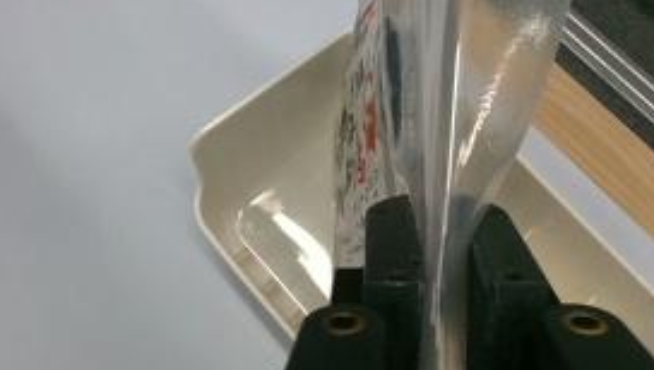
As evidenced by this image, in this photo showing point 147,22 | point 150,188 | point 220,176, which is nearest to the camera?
point 220,176

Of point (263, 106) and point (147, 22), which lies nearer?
point (263, 106)

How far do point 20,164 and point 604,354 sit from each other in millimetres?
370

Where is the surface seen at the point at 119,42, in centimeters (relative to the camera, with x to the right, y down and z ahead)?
(-14.3, -9.9, 38.5)

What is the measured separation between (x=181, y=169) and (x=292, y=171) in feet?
0.23

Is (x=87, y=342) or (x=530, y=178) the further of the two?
(x=87, y=342)

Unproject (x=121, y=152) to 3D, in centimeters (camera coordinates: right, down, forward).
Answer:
(-13.1, -2.1, 35.5)

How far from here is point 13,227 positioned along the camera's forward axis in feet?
1.11

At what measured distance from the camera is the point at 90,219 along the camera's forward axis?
0.34m

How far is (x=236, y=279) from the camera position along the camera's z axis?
32.5 cm

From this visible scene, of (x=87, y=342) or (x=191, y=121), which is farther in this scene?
(x=191, y=121)

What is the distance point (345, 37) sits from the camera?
28.0cm

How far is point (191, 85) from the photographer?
37.3 cm

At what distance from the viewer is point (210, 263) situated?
0.33 m

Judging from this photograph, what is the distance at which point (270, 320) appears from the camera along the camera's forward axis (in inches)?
12.47

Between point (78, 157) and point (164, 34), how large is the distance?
105 millimetres

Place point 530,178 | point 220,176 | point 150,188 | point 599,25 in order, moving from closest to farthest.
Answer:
point 530,178, point 220,176, point 150,188, point 599,25

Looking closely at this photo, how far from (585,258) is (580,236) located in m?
0.01

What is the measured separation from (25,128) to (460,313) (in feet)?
1.17

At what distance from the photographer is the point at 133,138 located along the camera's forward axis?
359 mm

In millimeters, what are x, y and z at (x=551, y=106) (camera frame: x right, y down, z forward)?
(175, -61, 392)

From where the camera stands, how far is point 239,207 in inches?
13.17
